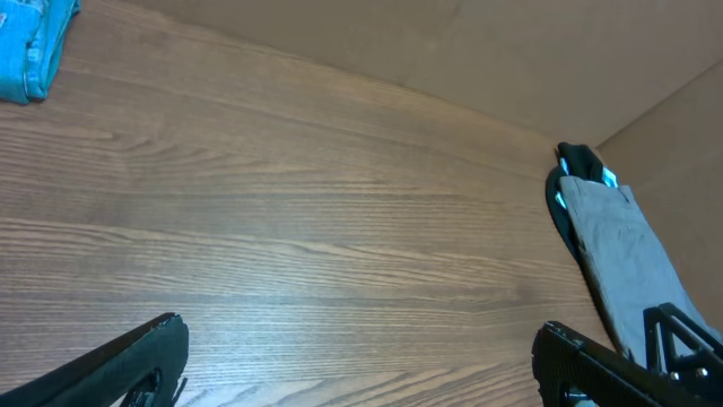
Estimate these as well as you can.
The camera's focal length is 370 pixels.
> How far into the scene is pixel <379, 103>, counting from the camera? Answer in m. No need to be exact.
0.69 m or so.
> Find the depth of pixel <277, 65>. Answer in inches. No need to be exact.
Looks like 24 in.
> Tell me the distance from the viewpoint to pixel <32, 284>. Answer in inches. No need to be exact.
Close to 13 in.
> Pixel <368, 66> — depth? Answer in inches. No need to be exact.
I'd estimate 27 in.
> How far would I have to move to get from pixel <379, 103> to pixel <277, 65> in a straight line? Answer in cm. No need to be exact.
Roughly 19 cm in a straight line.
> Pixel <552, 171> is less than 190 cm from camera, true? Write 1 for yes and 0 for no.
1
